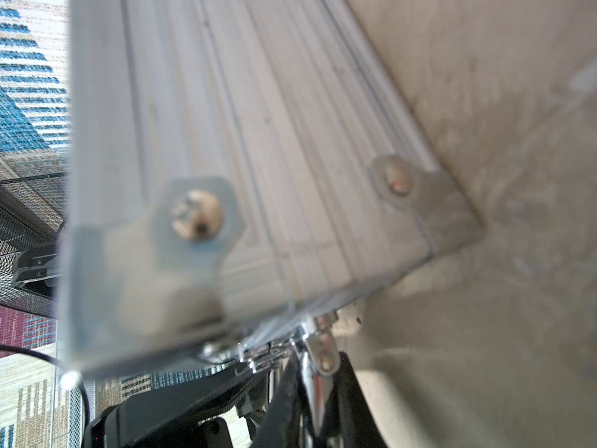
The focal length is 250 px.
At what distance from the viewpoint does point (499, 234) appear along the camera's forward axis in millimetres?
45

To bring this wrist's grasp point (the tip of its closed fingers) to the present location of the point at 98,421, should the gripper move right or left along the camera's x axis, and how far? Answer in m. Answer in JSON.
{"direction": "left", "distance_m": 0.126}

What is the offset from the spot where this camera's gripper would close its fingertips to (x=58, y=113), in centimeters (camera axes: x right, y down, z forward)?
(-35.9, -20.1, 30.2)

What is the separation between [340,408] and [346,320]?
0.046 m

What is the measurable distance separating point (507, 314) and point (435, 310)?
1.8cm

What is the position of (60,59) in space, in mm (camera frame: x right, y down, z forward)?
(-300, -195, 342)

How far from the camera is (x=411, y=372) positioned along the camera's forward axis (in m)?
0.077

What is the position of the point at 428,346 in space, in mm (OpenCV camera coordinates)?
(37, 32, 68)

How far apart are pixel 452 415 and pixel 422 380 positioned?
0.41 inches

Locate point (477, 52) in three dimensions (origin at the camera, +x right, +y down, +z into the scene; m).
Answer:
(0.033, -0.029, 0.043)

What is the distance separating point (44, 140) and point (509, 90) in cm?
58.6

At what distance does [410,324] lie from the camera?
0.073 m

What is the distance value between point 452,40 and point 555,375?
6.0 centimetres

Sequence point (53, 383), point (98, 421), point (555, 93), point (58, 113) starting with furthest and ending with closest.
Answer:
point (53, 383) → point (58, 113) → point (98, 421) → point (555, 93)

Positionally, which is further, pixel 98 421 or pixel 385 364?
pixel 98 421

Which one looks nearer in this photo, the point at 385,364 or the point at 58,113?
the point at 385,364

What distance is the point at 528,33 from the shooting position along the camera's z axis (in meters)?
0.036

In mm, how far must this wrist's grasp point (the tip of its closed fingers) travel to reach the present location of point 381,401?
29

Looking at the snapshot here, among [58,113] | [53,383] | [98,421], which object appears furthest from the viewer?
[53,383]

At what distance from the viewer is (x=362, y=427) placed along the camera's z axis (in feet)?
0.202

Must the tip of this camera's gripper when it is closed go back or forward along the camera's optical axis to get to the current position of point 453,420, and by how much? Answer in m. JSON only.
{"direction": "back", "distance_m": 0.031}

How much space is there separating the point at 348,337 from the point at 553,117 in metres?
0.102

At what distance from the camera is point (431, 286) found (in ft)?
0.208

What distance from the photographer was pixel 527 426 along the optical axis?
0.047 meters

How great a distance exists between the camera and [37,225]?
0.551 m

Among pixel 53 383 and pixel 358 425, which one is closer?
pixel 358 425

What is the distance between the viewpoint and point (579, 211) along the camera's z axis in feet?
0.112
